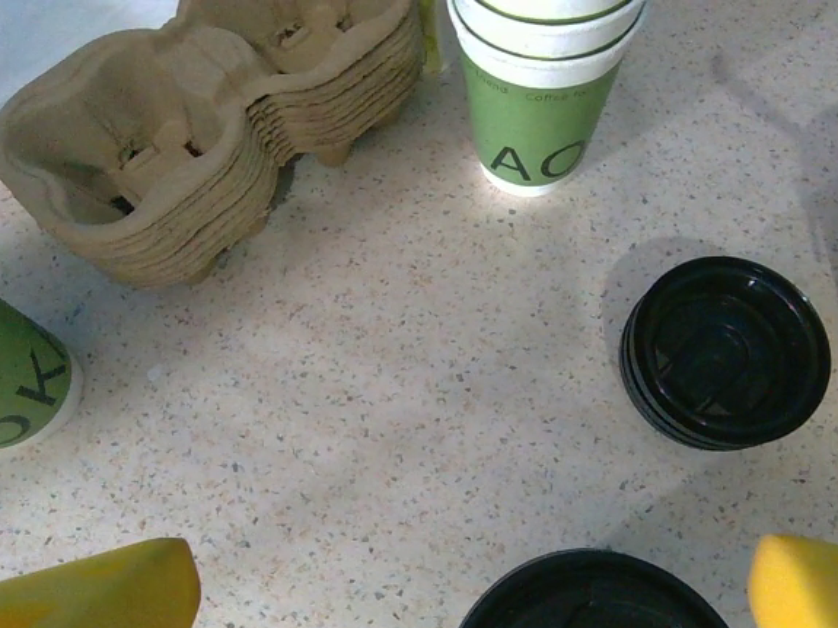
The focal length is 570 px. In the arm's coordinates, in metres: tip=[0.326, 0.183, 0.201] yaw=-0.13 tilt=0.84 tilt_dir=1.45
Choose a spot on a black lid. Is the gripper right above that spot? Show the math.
Black lid: pixel (582, 622)
Spot straight below the gripper: (477, 576)
Offset right in the picture ≈ 0.028 m
Offset up in the picture ≈ -0.012 m
Picture right, in the arm's axes = (cos(yaw), sin(yaw)) = (cos(-0.13), sin(-0.13)) = (0.992, -0.130)
Picture up, in the arm's axes = (-sin(yaw), cos(yaw)) = (0.130, 0.992)
Move = offset right × picture right + offset up × picture up = 0.028 × (0.992, -0.130) + (-0.012) × (0.130, 0.992) = (0.026, -0.016) m
Goal = tip + move = (0.326, 0.183) + (0.026, -0.016) = (0.352, 0.167) m
Distance to move = √(0.026² + (-0.016)²) = 0.031 m
Lined up (within 0.02 m)? 0.031 ≥ 0.02, so no
